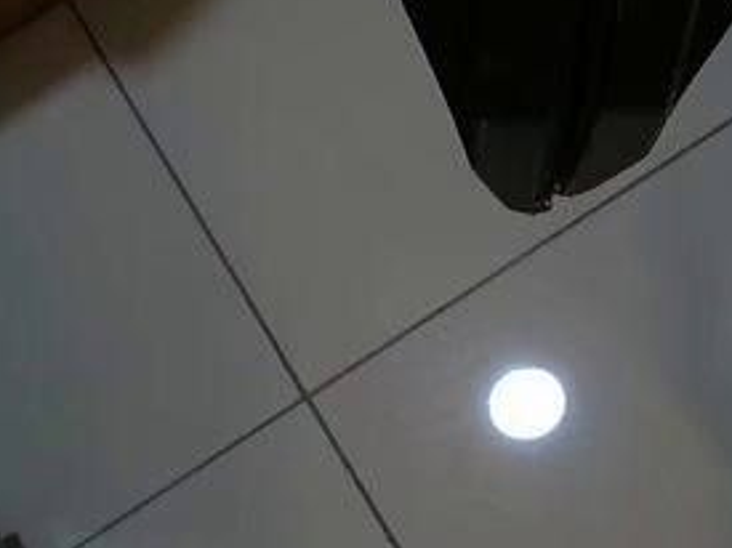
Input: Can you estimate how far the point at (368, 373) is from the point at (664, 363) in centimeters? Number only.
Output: 18.7
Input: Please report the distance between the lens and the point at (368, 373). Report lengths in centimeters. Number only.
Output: 68.3
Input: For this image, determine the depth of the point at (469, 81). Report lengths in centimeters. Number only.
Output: 8.1
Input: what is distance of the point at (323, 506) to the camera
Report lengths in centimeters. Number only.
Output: 65.4
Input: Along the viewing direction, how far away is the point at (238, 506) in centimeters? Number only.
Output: 66.9
